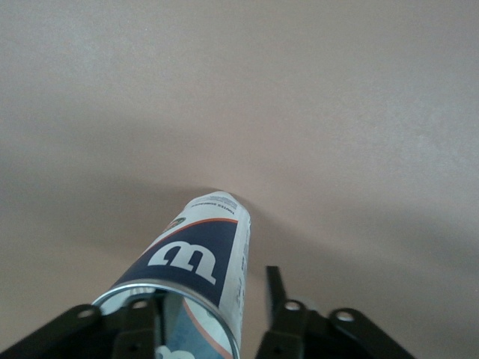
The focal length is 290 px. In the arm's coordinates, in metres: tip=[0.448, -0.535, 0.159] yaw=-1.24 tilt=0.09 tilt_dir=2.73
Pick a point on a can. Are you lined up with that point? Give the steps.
Can: at (197, 261)
Spot straight below the gripper: (223, 292)
Error right in the picture: about -0.014 m
Error up in the picture: about 0.020 m
Picture right, in the arm's axes = (cos(yaw), sin(yaw)) = (cos(-1.24), sin(-1.24)) = (0.325, -0.946)
Picture up, in the arm's axes = (-sin(yaw), cos(yaw)) = (0.946, 0.325)
Move = error right * picture right + error up * picture up = -0.014 * (0.325, -0.946) + 0.020 * (0.946, 0.325) = (0.014, 0.020) m
Goal = tip + move = (0.448, -0.535) + (0.014, 0.020) = (0.462, -0.515) m
Distance to move = sqrt(0.014^2 + 0.020^2) = 0.024 m
Lined up (within 0.02 m)? 0.024 >= 0.02, so no
